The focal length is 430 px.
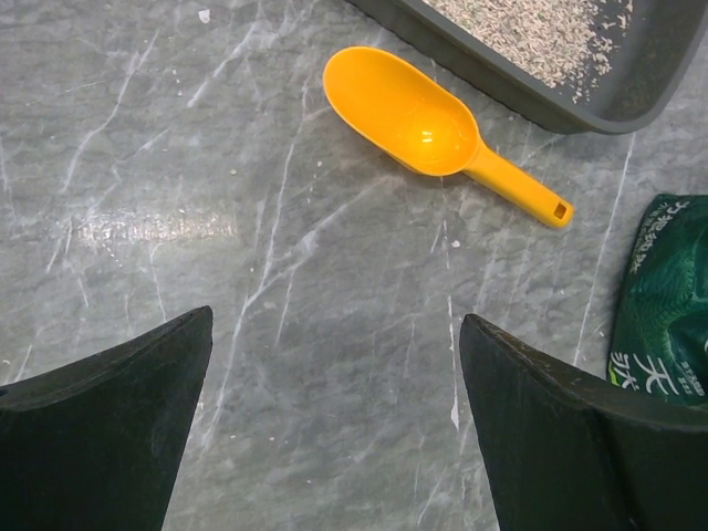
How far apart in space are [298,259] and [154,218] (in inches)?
4.16

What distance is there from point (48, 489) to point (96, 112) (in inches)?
11.74

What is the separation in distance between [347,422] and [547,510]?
0.870 ft

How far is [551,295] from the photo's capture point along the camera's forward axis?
0.377 m

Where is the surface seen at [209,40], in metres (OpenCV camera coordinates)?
(-0.105, -0.168, 0.316)

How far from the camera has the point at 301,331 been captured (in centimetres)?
32.7

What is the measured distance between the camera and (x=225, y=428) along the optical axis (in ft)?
1.026

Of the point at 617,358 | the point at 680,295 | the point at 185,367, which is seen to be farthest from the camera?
the point at 617,358

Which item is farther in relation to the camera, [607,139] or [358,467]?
[607,139]

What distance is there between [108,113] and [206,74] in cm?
7.3

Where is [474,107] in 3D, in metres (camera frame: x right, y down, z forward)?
(0.103, -0.135, 0.364)

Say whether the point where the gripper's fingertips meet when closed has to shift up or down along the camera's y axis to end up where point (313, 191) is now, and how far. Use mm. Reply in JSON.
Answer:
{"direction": "up", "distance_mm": 76}

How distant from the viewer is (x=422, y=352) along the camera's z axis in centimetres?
34.9

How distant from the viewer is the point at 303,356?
1.072ft

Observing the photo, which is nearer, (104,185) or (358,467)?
(104,185)

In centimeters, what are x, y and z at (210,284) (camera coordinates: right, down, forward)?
(-10.2, 1.2, 31.3)

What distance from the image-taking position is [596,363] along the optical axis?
0.386m

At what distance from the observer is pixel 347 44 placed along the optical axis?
0.340 meters

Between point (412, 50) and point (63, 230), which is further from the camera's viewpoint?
point (412, 50)

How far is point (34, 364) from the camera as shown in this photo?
286mm

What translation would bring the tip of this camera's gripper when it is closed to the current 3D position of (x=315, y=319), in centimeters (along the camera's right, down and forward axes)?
(-2.2, 2.1, 18.0)

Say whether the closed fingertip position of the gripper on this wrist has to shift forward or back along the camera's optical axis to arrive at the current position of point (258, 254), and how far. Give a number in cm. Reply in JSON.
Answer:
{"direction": "forward", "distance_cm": 17.1}

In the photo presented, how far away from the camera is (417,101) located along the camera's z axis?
314 millimetres

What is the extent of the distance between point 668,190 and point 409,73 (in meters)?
0.292

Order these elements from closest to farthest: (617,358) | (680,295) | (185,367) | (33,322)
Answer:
(185,367), (33,322), (680,295), (617,358)

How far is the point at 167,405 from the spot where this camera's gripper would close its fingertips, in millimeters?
59

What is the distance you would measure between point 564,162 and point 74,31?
397mm
